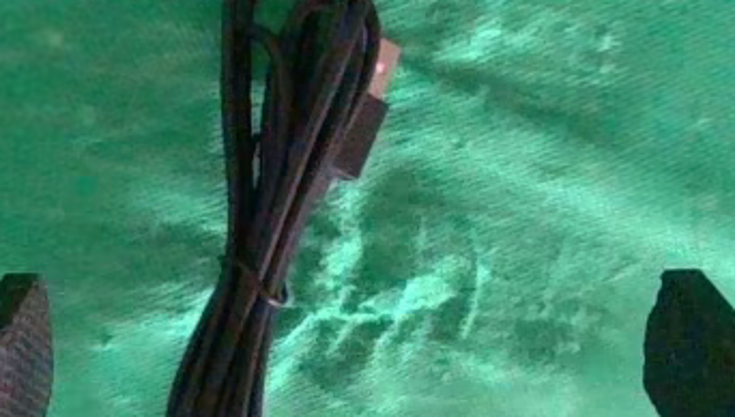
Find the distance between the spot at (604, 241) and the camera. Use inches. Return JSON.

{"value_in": 8.2}

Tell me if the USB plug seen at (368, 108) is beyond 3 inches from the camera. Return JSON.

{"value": true}

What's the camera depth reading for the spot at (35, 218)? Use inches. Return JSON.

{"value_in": 7.1}

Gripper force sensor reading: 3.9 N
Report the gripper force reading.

3.9 N

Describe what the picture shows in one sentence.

A bundled black USB cable lies on shiny green fabric, with dark gripper fingers visible at the left and right edges.

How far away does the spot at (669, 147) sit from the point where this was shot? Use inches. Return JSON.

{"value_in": 8.2}

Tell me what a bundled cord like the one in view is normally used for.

It is normally used to connect devices for charging or transferring data.

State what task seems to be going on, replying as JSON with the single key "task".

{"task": "picking up a bundled cable"}

